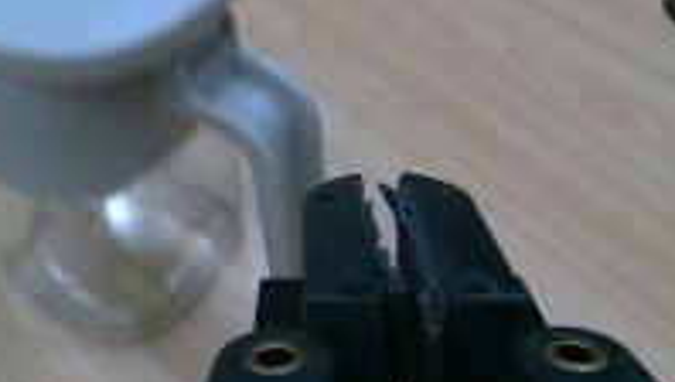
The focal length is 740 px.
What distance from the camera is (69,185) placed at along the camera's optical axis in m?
0.176

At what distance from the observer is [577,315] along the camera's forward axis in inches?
9.56

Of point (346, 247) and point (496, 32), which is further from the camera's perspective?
point (496, 32)

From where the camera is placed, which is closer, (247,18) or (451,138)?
(451,138)

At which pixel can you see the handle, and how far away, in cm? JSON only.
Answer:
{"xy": [271, 138], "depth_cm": 17.5}

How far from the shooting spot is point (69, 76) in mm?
148

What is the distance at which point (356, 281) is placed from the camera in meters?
0.080

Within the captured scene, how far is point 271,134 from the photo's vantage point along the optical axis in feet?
0.575

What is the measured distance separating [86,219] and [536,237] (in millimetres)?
158

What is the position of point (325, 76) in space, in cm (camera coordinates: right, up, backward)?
(-0.5, 4.9, -31.6)

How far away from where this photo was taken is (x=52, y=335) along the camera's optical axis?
22.8 cm

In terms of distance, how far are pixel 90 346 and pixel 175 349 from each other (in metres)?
0.026

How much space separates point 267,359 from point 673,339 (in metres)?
0.204

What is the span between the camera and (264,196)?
0.610ft

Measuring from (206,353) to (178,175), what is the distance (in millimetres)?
75

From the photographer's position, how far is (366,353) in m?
0.077

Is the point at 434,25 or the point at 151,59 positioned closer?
the point at 151,59

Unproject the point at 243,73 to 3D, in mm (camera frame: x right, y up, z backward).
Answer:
(-23, 28, -179)
